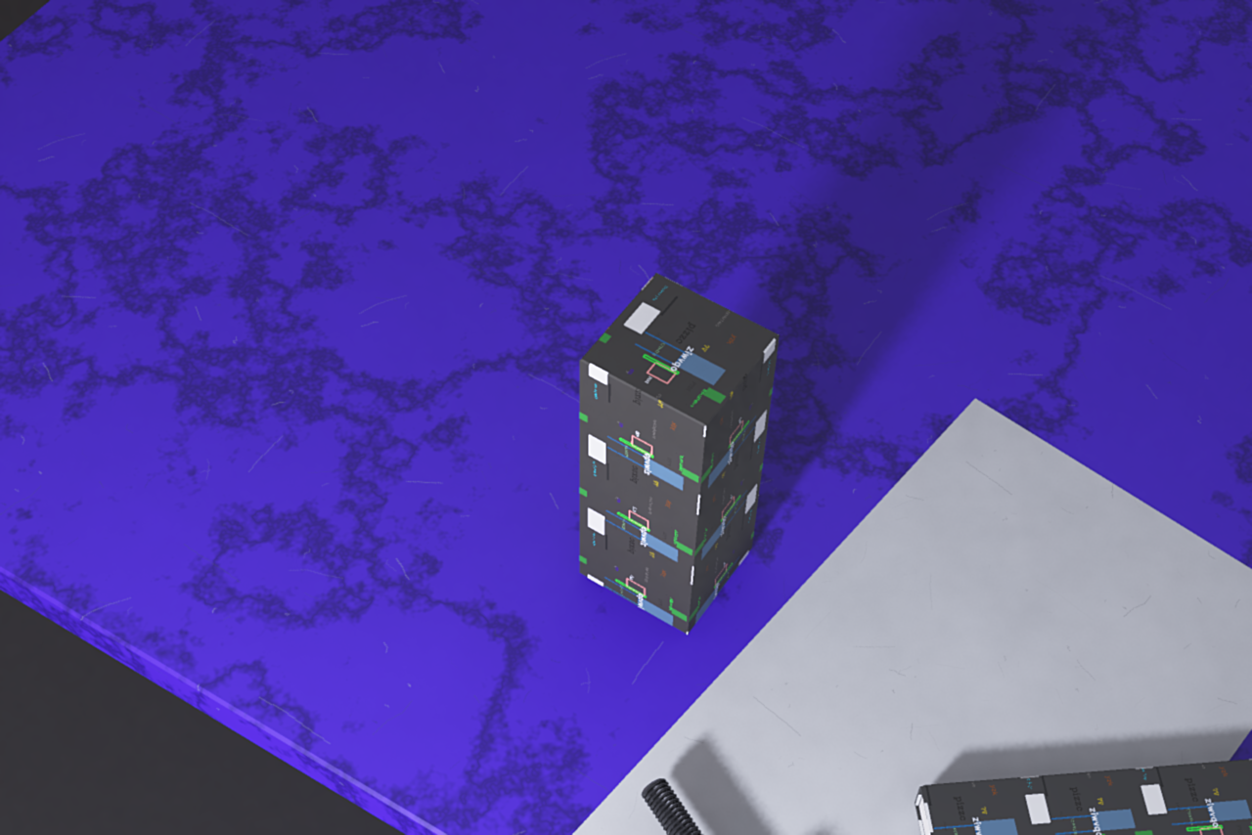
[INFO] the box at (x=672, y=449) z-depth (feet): 3.2
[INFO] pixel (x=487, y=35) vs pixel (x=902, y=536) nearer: pixel (x=902, y=536)
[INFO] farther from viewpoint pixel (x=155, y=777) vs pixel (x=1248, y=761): pixel (x=155, y=777)
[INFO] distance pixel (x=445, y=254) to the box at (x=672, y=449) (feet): 1.1
